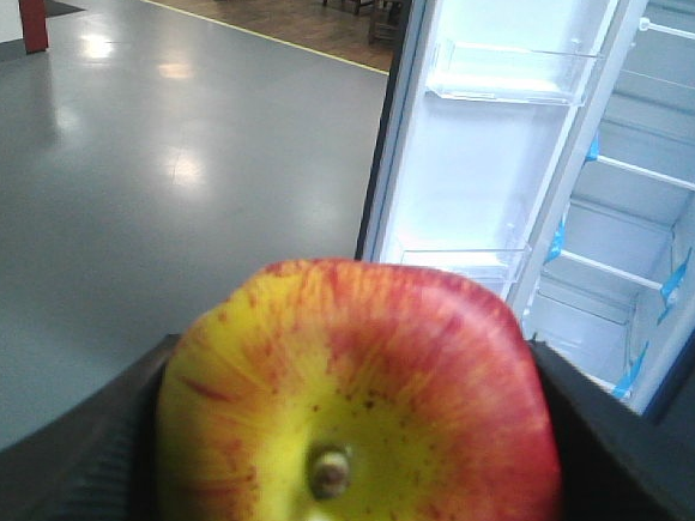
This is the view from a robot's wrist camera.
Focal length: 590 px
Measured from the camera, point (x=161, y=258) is 87.9 in away.
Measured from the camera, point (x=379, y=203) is 43.3 in away.
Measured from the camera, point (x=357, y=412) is 3.6 in away.
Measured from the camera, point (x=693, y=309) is 49.4 in away.
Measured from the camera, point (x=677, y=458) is 3.1 in away.
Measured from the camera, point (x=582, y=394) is 3.7 in away.
